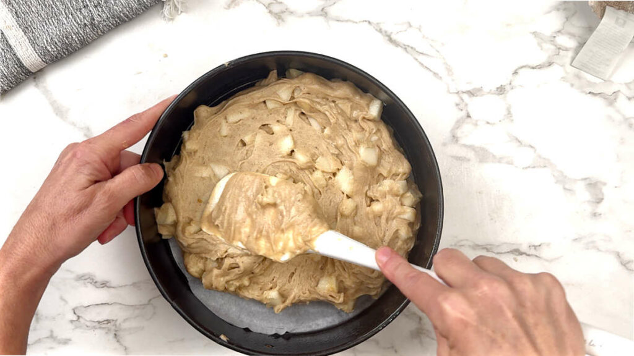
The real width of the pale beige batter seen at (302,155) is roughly 0.192 metres.
